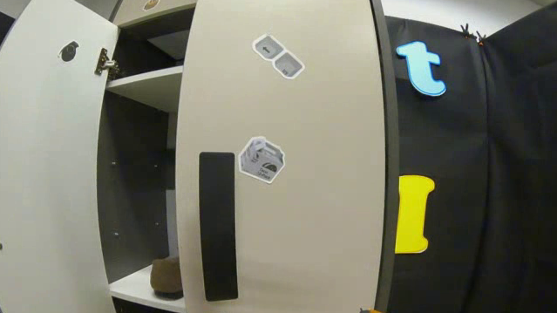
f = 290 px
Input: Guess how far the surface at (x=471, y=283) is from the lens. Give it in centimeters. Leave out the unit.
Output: 73.3
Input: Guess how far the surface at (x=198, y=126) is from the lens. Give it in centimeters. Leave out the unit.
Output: 30.3
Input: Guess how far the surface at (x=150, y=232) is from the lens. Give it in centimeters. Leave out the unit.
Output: 61.5
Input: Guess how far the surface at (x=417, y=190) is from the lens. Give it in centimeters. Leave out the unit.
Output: 84.1
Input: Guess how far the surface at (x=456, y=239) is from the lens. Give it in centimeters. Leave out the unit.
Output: 78.1
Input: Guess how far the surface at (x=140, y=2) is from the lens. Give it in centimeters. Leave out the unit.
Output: 48.0
